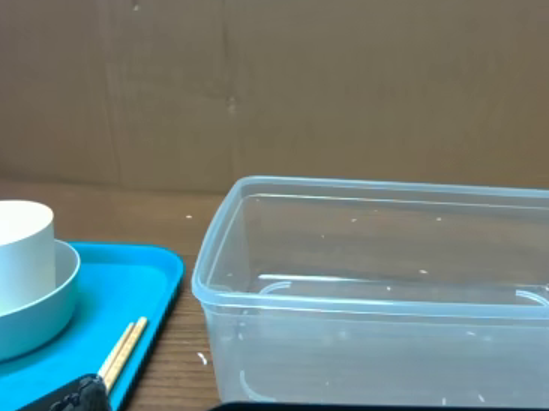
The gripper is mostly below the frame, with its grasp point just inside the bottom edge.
how much further forward from the gripper tips to the teal tray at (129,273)
Use cm.
31.7 centimeters
left/right distance from the fingertips to the teal tray
Use cm.
19.8 centimeters left
